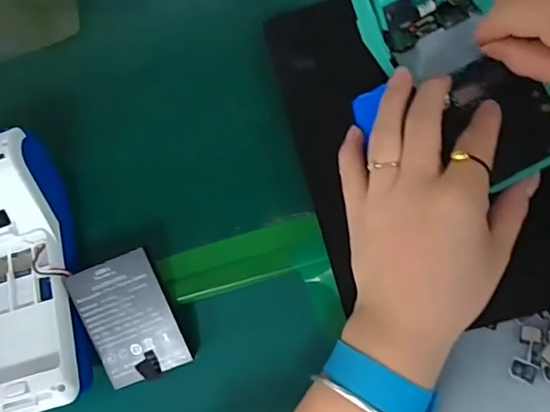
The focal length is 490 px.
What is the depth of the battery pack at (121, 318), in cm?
33.3
